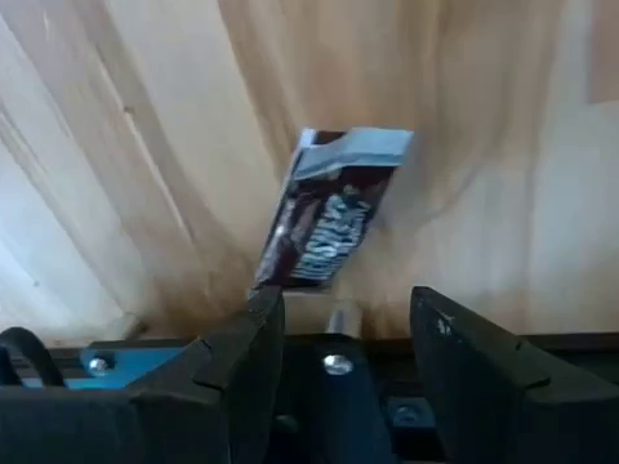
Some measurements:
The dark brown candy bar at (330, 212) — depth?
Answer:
I'd say 12.5 cm.
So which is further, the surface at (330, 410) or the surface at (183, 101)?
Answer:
The farther one is the surface at (330, 410).
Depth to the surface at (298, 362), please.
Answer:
Around 14.7 cm.
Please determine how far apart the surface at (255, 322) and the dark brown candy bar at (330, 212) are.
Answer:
My estimate is 5.3 cm.
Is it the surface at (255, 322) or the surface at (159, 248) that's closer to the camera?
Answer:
I'd say the surface at (255, 322).
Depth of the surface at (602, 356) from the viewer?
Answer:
Around 14.3 cm.
